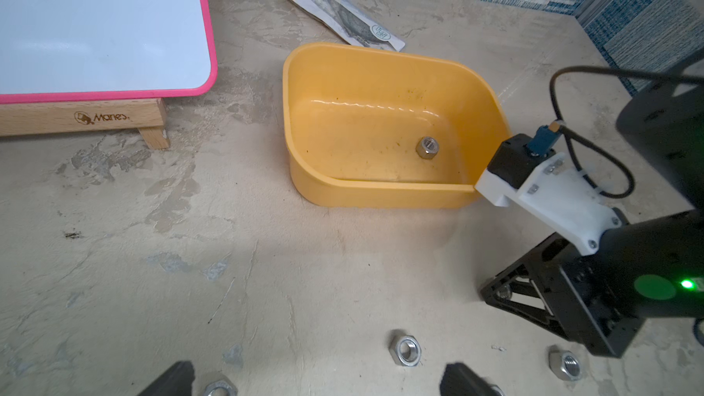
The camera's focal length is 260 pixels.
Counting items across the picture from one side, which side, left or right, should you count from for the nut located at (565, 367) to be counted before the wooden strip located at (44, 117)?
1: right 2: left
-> 1
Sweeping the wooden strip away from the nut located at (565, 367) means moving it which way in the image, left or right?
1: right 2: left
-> 2
